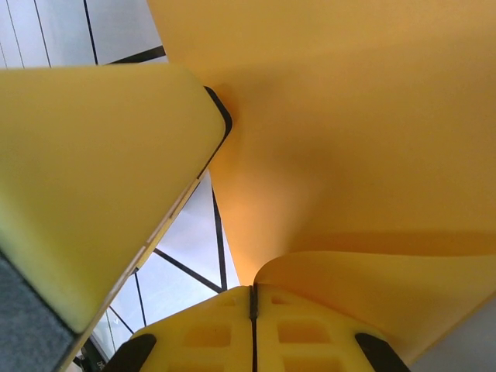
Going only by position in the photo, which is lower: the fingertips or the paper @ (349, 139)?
The fingertips.
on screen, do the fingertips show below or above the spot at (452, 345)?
Above.
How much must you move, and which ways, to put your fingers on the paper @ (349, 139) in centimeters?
Right by 2.2 cm, up by 5.0 cm, forward by 0.3 cm.
